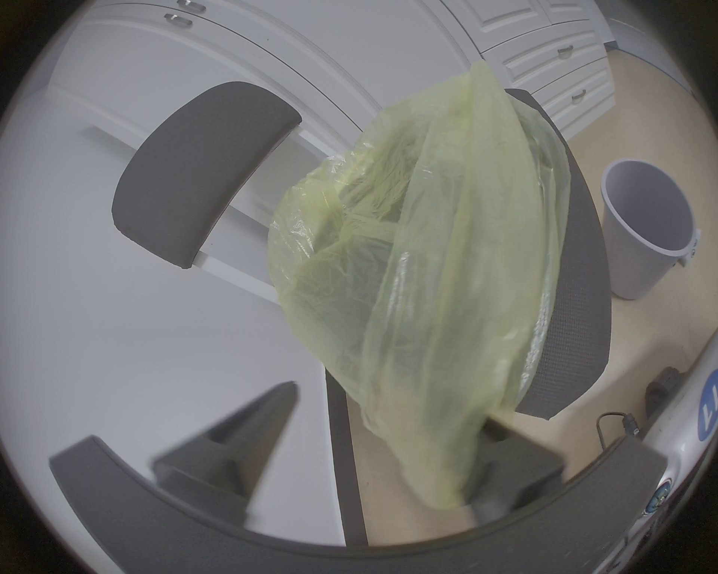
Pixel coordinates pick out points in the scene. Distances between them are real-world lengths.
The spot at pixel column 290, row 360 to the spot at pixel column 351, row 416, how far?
Approximately 12.3 in

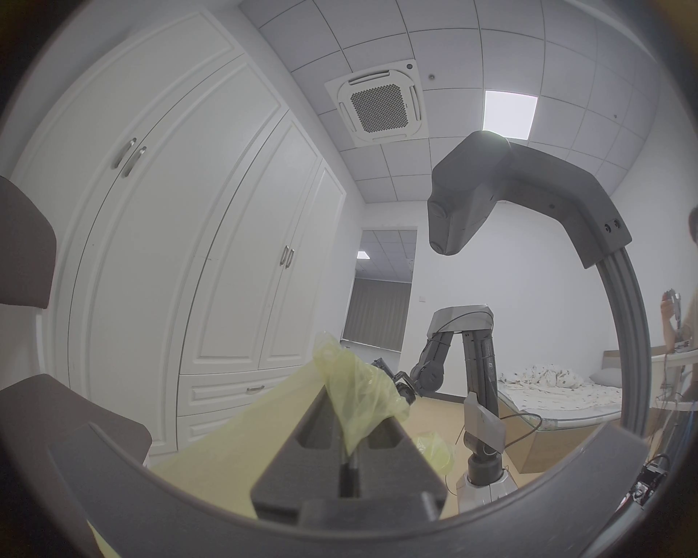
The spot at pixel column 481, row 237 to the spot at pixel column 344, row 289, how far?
Approximately 86.0 in

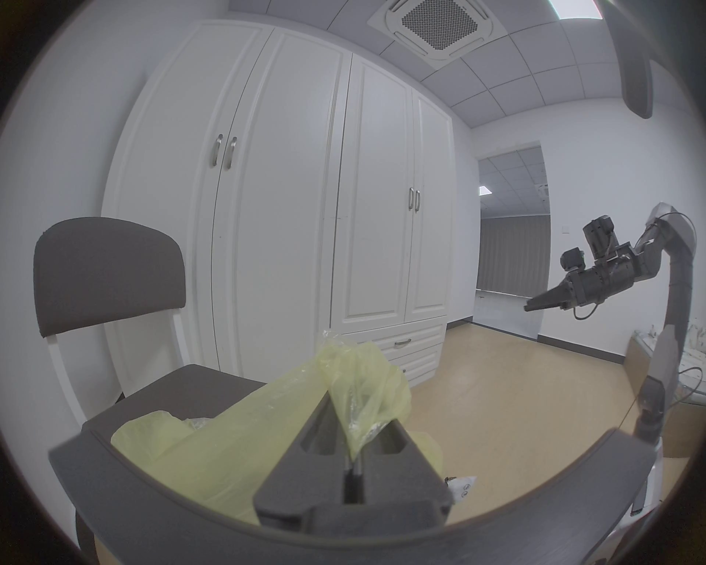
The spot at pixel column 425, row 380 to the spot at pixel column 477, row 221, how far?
Approximately 89.9 in

